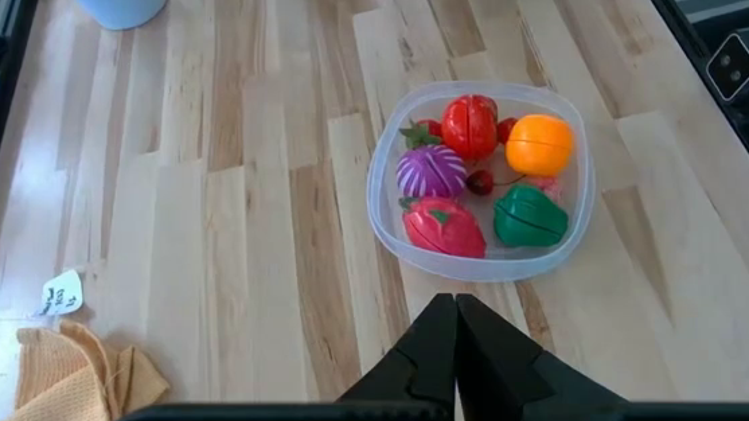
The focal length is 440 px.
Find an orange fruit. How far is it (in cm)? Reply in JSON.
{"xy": [539, 147], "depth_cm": 33.7}
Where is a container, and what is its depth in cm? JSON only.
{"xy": [513, 264], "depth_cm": 33.5}
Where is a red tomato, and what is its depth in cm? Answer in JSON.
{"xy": [469, 116], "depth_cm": 35.4}
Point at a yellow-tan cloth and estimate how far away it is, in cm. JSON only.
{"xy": [85, 384], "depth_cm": 34.1}
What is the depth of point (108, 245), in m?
0.40
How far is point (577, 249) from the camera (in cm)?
35.3
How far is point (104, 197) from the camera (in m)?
0.43
